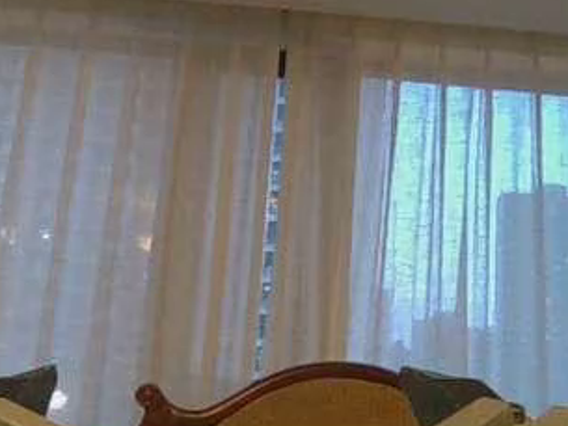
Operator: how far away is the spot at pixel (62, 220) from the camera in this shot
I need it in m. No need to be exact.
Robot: 2.5 m.
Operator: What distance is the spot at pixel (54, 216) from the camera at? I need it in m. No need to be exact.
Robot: 2.5 m.
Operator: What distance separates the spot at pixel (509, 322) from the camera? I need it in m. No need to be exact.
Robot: 2.6 m.
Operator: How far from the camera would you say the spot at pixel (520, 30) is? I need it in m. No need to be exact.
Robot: 2.6 m.
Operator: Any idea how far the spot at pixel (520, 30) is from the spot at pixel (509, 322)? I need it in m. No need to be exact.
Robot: 1.0 m.
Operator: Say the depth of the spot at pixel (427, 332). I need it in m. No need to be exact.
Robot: 2.6 m.
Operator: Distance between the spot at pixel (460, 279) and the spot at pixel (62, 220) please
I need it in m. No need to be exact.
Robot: 1.4 m.
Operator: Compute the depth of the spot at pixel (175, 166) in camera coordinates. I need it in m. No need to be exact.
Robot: 2.6 m.
